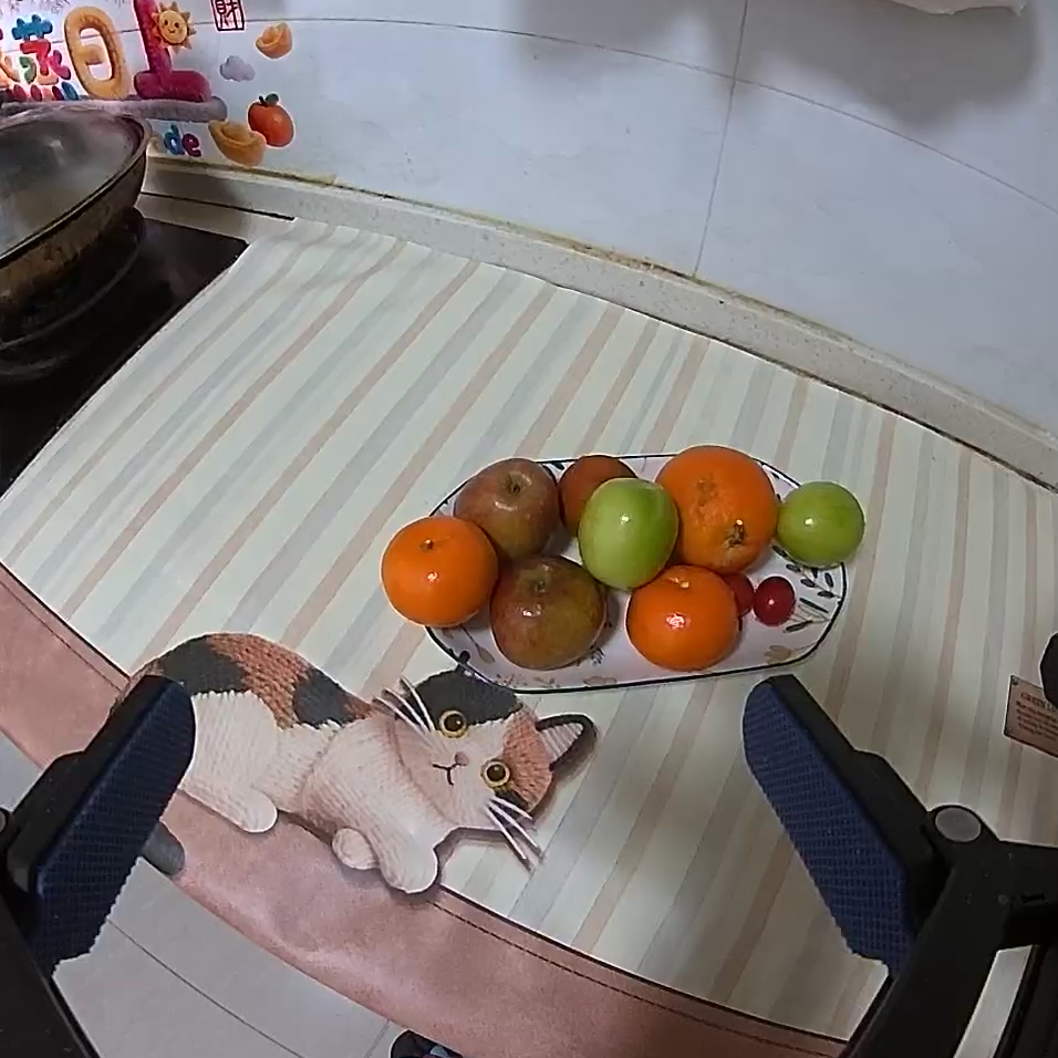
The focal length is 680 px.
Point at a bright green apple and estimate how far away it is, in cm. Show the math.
Position in the image: (628, 531)
Edges: (611, 588), (642, 479)
Size in pixels = √((642 - 611)² + (588 - 479)²) = 113 px
Physical size ≈ 6.1 cm
Distance from the camera = focal length · physical size / size in pixels = 680 · 6.1 / 113 = 36.7 cm
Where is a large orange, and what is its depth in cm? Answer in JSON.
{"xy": [716, 507], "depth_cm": 36.5}
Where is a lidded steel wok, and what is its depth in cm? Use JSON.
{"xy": [8, 230], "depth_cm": 44.1}
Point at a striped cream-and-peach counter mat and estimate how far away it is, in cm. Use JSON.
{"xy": [351, 396], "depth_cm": 53.0}
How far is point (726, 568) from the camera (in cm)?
37.5
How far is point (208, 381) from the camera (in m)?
0.55
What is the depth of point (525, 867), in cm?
32.7
